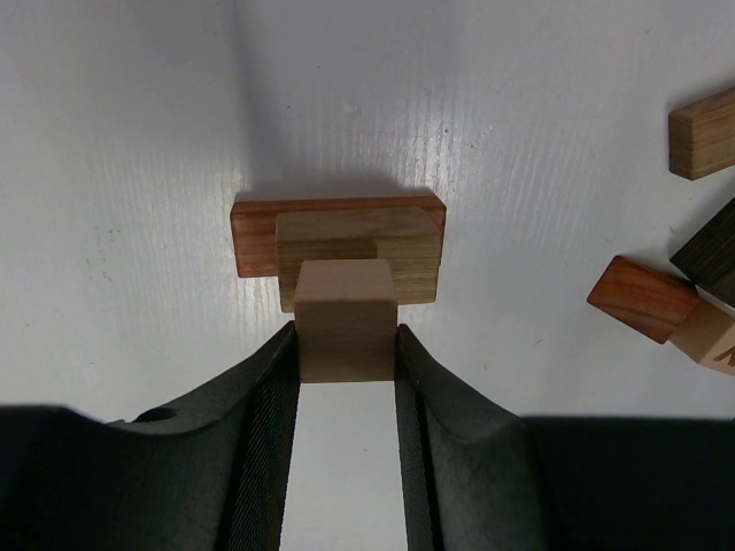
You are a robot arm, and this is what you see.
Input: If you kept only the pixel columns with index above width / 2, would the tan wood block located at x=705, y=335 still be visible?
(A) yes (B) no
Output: A
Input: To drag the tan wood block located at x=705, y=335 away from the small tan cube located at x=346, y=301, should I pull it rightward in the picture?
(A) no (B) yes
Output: B
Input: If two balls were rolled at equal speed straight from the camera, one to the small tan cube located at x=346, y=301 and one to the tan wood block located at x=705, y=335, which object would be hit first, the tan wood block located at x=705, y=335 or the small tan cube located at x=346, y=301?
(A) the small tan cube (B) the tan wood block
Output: A
